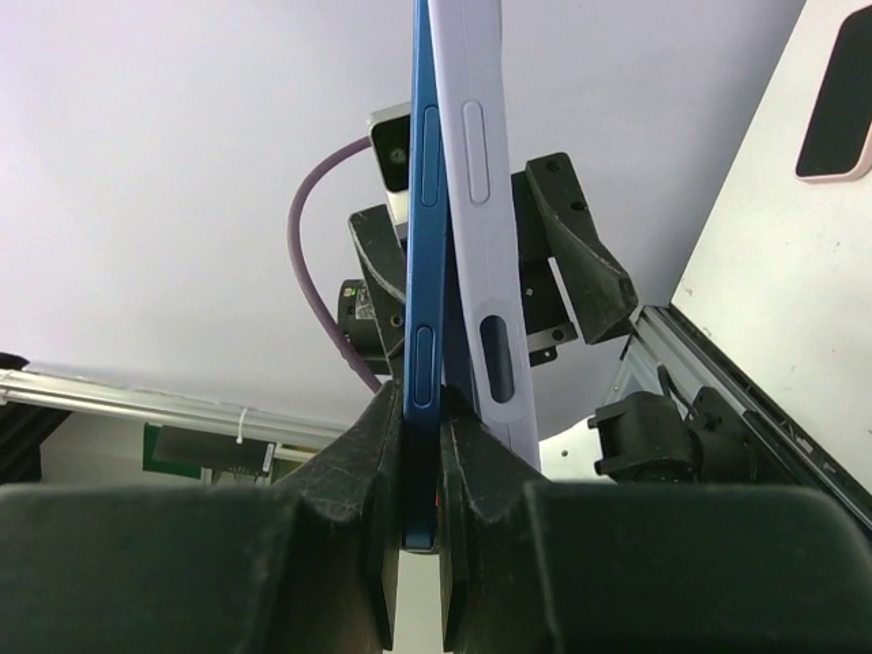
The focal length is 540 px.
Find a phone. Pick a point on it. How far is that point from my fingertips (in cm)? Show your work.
Where the fingertips would meet: at (422, 392), depth ~ 14.9 cm
Phone: at (468, 26), depth ~ 9.3 cm
Ahead = object depth - fingertip depth = 9.3 - 14.9 = -5.6 cm
Right of the fingertips ~ 0.9 cm
Down from the fingertips ~ -7.1 cm
Total distance = sqrt(ahead**2 + right**2 + down**2) = sqrt((-5.6)**2 + 0.9**2 + (-7.1)**2) = 9.1 cm
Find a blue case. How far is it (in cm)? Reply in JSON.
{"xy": [428, 187], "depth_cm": 10.6}
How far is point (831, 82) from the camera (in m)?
0.481
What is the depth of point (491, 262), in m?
0.102
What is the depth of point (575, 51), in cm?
60.7
